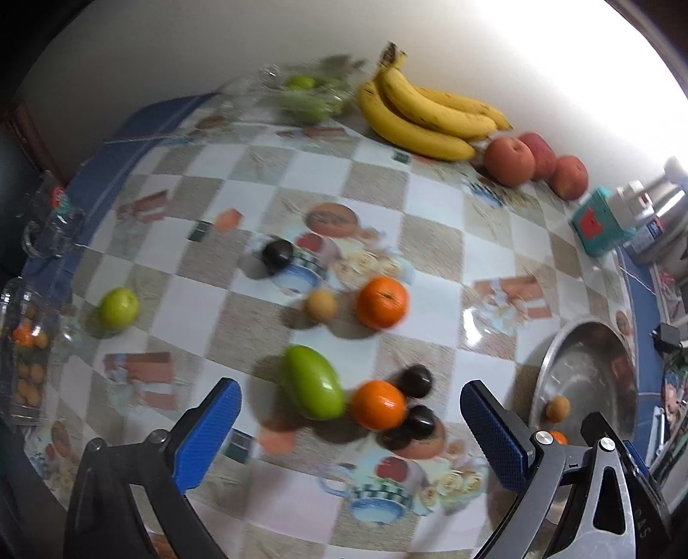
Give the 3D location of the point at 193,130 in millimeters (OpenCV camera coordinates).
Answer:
(-243, -271, 296)

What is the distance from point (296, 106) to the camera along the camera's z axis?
0.274 metres

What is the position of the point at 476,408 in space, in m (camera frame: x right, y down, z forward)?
(0.051, 0.042, 0.091)

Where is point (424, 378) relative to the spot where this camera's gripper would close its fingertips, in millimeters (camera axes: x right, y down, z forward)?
(55, 19, 47)

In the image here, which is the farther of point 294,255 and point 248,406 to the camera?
point 294,255

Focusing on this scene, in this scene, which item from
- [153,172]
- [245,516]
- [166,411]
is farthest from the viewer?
[153,172]

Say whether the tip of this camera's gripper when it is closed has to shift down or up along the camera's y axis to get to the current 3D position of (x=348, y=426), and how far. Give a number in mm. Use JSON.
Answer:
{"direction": "down", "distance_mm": 57}

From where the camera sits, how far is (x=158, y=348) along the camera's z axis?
18.7 centimetres

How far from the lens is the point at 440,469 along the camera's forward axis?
0.559 feet

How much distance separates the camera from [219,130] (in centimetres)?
29.4

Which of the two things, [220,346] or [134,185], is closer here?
[220,346]

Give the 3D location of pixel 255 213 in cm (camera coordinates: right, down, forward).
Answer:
(-9.3, -8.9, 24.1)

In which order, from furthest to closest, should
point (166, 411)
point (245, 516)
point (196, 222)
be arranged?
point (196, 222) → point (166, 411) → point (245, 516)

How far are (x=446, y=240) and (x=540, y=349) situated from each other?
0.488ft

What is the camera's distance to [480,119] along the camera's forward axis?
244 millimetres

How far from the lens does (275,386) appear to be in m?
0.188

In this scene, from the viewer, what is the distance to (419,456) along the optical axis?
0.571 ft

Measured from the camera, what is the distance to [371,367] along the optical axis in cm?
19.9

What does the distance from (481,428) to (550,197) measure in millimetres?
406

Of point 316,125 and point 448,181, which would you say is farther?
point 316,125

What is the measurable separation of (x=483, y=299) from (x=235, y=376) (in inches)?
8.90

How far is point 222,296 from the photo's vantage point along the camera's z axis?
0.688 feet

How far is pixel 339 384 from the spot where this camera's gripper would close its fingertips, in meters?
0.041

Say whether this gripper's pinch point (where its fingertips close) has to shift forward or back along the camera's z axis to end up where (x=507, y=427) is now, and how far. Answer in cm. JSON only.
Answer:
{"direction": "back", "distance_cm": 6.0}

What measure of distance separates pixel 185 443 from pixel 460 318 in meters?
0.217

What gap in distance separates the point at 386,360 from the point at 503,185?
0.287 metres

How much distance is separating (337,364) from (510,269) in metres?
0.202
